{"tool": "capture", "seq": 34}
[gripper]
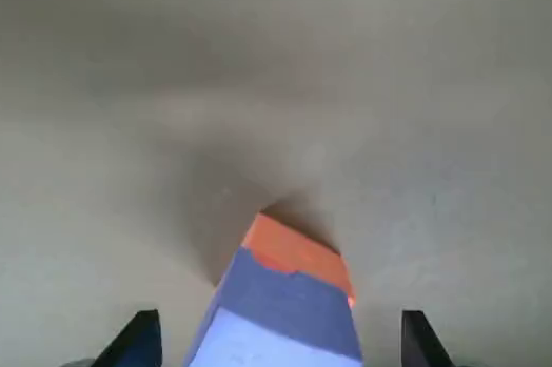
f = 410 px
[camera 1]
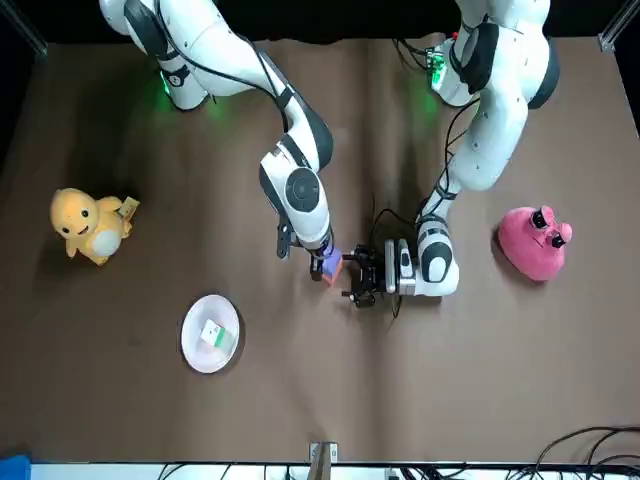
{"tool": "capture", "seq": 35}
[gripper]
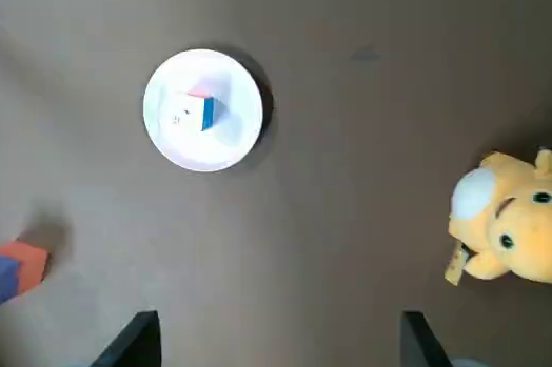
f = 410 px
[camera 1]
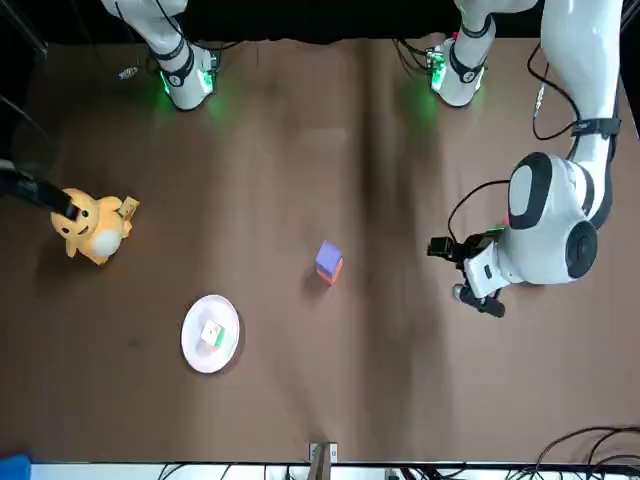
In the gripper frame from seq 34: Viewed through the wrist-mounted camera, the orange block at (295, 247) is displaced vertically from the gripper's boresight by 0.003 m up.
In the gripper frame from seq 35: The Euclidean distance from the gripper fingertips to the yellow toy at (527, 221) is 0.365 m.
